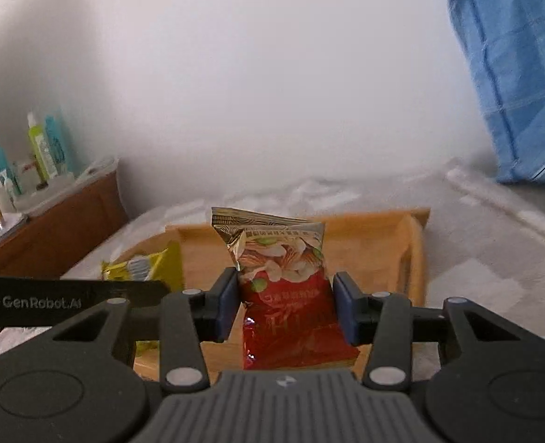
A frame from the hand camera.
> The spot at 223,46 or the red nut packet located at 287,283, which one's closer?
red nut packet located at 287,283
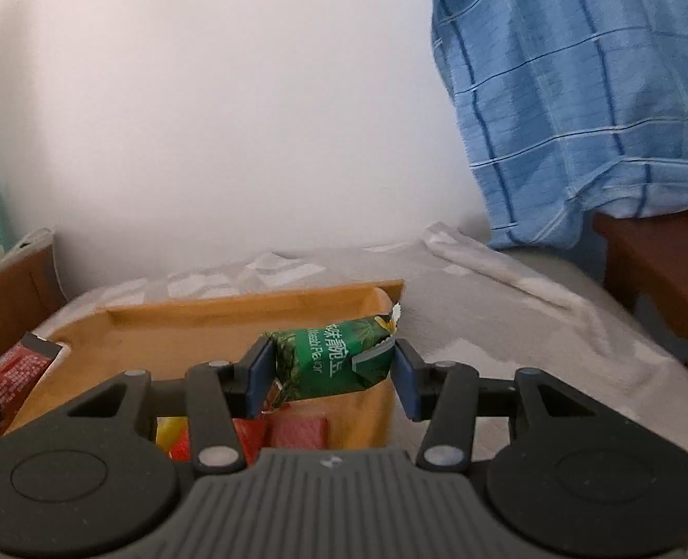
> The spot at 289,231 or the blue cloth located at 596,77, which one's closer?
blue cloth located at 596,77
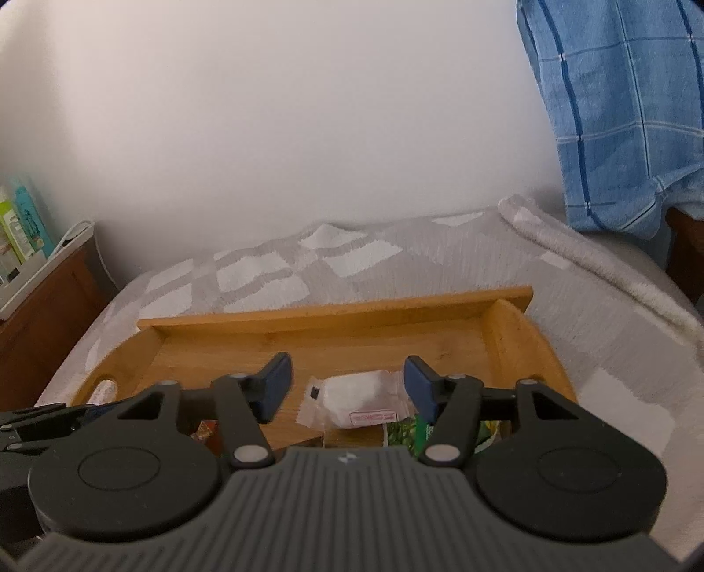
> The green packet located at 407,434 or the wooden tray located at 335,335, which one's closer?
green packet
